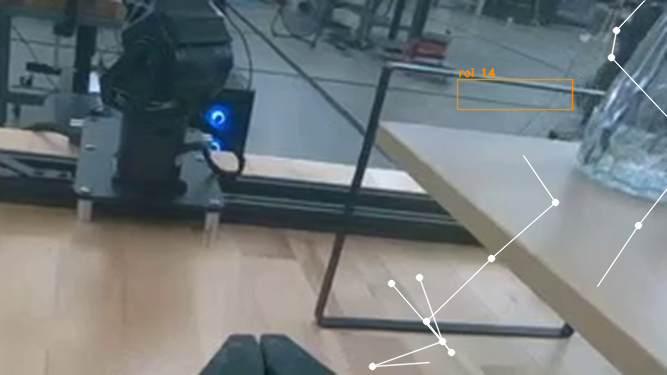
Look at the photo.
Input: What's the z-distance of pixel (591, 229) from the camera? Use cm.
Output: 33.2 centimeters.
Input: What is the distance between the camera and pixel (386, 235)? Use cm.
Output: 65.2 centimeters.
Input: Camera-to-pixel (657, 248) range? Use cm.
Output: 32.6 centimeters.
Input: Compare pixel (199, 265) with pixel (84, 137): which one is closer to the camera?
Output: Pixel (199, 265).
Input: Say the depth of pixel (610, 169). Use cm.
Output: 39.8 centimeters.
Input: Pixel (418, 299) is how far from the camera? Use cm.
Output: 55.2 centimeters.
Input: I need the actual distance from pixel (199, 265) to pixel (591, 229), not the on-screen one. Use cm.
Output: 28.5 centimeters.
